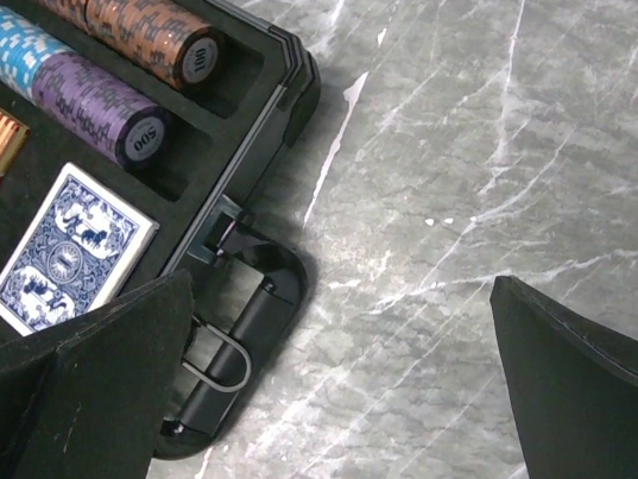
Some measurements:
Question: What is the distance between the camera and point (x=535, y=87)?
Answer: 0.277 meters

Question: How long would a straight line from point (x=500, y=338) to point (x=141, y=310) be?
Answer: 0.093 meters

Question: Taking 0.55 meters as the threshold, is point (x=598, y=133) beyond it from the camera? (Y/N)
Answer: N

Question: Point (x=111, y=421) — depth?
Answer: 0.108 meters

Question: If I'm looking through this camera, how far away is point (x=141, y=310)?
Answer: 0.121 meters

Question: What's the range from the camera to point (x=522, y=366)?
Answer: 0.120 meters

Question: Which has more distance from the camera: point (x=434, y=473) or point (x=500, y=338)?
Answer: Point (x=434, y=473)

